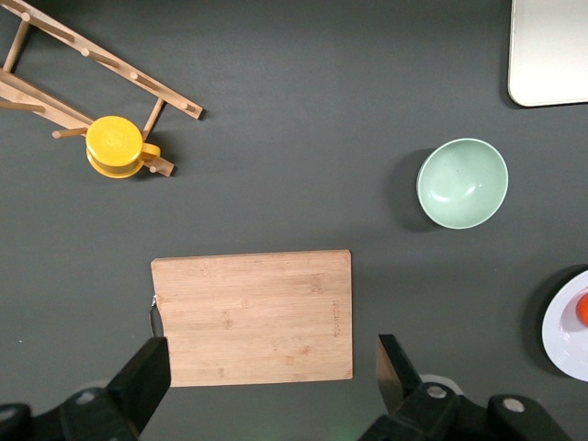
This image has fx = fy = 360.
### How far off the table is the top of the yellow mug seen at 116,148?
The top of the yellow mug seen at 116,148 is 0.117 meters above the table.

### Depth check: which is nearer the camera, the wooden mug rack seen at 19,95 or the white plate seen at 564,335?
Depth-wise, of the wooden mug rack seen at 19,95 and the white plate seen at 564,335, the nearer is the wooden mug rack.

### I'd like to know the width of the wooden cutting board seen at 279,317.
The width of the wooden cutting board seen at 279,317 is 0.326 meters.

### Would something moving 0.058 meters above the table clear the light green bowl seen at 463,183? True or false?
True

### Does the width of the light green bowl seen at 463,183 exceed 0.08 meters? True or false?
True

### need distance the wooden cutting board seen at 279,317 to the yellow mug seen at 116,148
distance from the wooden cutting board seen at 279,317 to the yellow mug seen at 116,148 is roughly 0.362 meters

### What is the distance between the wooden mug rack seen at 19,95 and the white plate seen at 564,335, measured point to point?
The distance separating the wooden mug rack seen at 19,95 and the white plate seen at 564,335 is roughly 0.933 meters.

